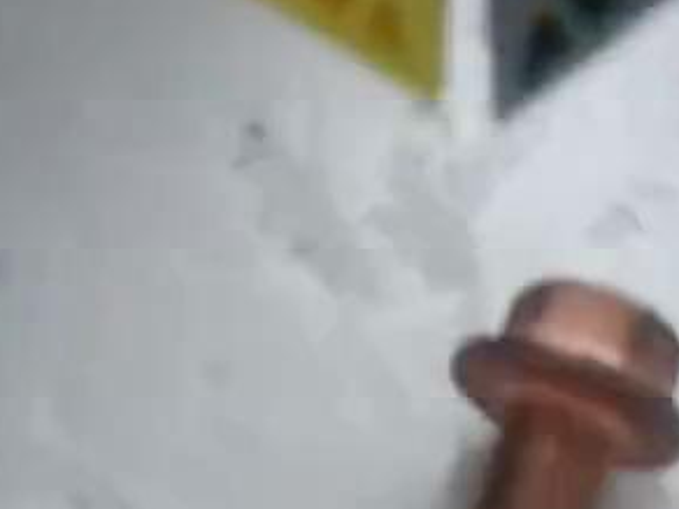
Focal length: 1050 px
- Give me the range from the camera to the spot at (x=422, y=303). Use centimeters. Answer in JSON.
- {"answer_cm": 19.0}
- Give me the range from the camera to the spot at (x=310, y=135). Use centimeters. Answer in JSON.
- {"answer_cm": 18.2}
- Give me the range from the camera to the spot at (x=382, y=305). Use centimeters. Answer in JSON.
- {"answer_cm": 19.1}
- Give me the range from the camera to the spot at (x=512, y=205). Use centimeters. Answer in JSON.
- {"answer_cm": 18.2}
